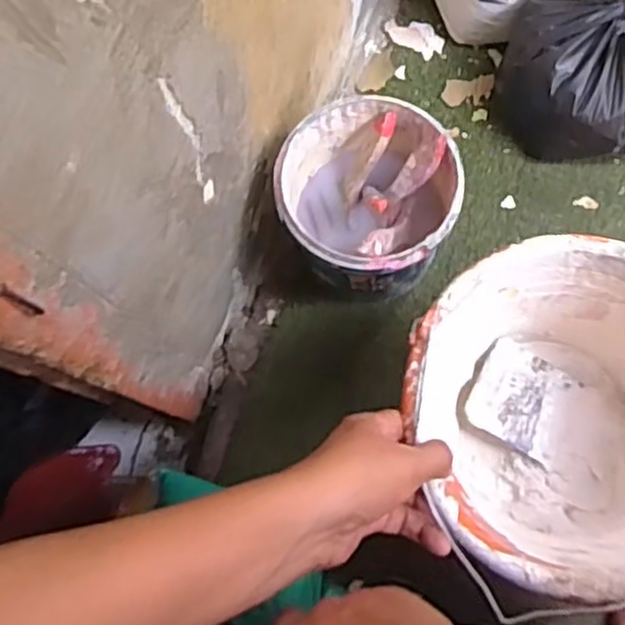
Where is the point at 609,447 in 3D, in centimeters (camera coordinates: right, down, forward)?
(25.6, 11.1, 61.6)

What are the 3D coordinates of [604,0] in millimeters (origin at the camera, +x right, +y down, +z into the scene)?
(300, -319, 661)

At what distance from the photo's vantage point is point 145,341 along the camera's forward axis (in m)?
0.59

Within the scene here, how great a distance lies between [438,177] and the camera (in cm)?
70.8

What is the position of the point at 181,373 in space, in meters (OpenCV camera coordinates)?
(-0.116, 0.049, 0.697)

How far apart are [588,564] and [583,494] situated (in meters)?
0.12

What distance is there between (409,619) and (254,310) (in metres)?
0.46

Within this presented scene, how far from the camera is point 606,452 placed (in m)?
0.62

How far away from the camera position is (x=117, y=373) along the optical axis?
56.6 centimetres

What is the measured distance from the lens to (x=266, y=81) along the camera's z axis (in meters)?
0.63

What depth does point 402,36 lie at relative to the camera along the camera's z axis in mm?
844

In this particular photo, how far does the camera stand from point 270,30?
58.8 cm

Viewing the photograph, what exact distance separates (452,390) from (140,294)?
27.5 centimetres

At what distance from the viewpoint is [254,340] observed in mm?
785

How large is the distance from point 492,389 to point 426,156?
0.22 meters

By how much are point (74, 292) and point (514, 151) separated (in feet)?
1.76

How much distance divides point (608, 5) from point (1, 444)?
721 millimetres

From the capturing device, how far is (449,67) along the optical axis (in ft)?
2.71
